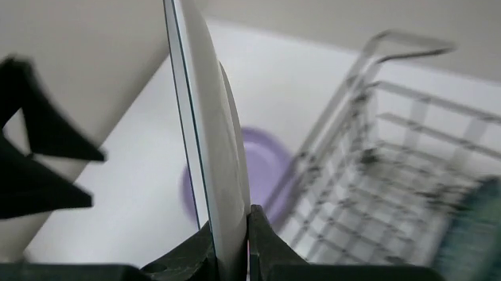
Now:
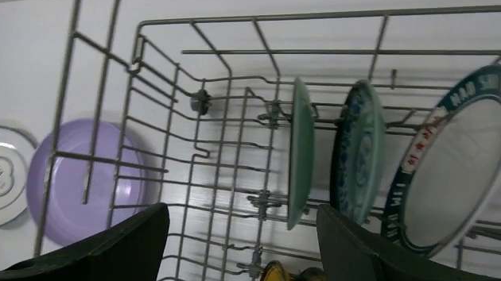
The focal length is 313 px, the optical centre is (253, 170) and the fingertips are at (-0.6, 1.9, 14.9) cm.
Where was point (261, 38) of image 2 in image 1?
[466, 133]
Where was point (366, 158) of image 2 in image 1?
out of view
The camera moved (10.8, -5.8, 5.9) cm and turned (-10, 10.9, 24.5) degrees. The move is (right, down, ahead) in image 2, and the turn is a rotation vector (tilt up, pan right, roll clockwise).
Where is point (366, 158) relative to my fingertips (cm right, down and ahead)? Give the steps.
Same point in image 1: out of view, so can't triangulate
Depth ≈ 28.0 cm
Right of the camera = (x - centre x) × depth / focal length = (366 - 253) × 28.0 / 313 = 10.1 cm
Down from the camera = (y - centre y) × depth / focal length = (158 - 170) × 28.0 / 313 = -1.1 cm
Offset = (right, down, depth) - fingertips = (10.1, -1.1, 28.0) - (-0.6, 1.9, 14.9) = (10.7, -3.0, 13.1) cm
Is that point where the fingertips would close? no
